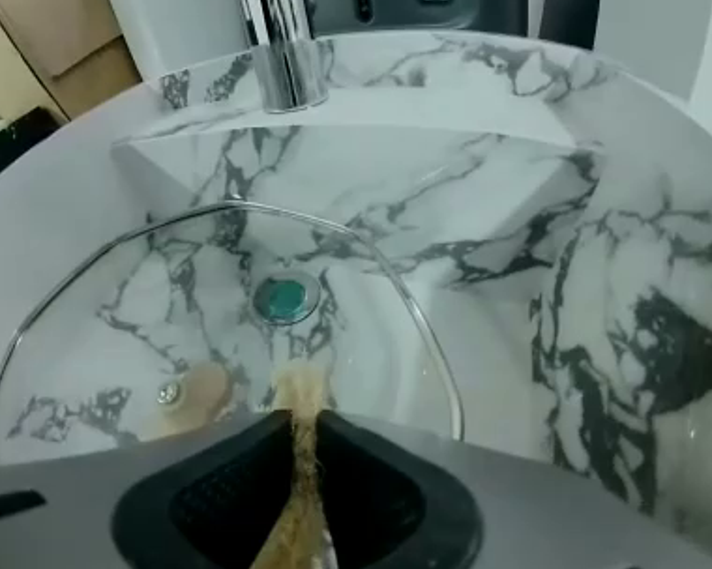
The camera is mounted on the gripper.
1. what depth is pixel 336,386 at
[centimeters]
18.4 cm
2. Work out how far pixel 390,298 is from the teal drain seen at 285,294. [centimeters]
8.7 cm
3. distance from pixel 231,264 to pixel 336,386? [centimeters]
16.0 cm
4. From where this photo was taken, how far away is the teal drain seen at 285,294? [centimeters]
23.5 cm
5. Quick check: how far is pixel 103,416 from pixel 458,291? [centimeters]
30.0 cm
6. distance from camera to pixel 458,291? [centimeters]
22.9 cm
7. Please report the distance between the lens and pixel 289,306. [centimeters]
22.7 cm
